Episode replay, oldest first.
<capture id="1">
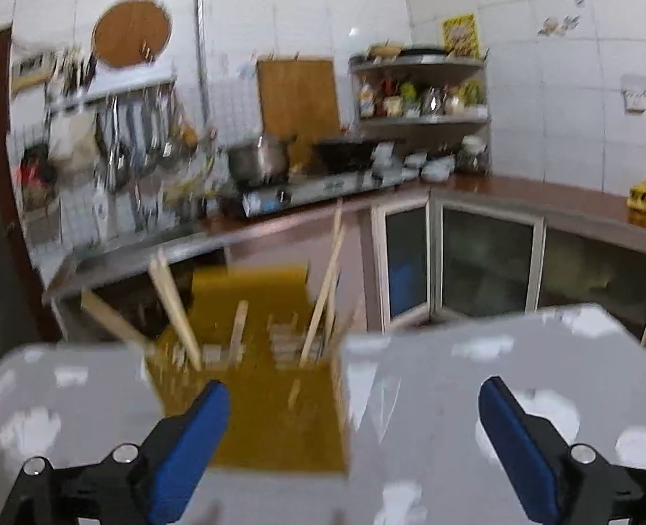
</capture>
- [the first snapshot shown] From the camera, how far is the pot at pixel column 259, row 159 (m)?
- 1.28 metres
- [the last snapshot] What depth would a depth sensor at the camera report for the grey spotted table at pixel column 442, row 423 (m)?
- 0.31 metres
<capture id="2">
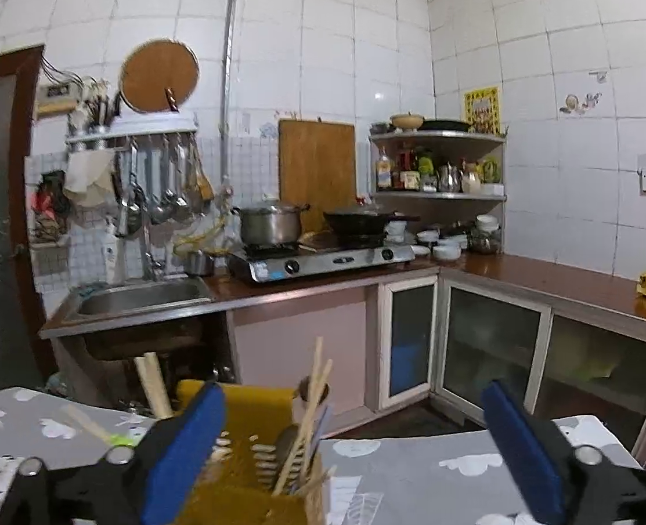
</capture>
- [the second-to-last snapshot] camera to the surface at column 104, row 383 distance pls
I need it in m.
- 0.42 metres
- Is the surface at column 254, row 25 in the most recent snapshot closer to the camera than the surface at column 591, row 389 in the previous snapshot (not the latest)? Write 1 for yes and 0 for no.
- 0
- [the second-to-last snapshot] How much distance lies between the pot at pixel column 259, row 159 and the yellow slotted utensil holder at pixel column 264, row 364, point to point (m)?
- 1.16 metres
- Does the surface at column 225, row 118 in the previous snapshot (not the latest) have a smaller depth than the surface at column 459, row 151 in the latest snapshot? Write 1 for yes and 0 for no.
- 1
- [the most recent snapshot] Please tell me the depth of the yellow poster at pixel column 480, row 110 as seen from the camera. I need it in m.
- 1.80 metres
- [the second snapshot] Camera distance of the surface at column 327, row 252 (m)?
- 1.34 metres
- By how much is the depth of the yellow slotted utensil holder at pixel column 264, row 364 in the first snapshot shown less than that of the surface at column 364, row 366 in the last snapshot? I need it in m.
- 1.23 metres
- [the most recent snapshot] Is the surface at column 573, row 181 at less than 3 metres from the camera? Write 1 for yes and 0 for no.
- 1
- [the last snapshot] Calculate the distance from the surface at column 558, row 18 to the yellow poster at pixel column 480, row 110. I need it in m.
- 0.75 metres
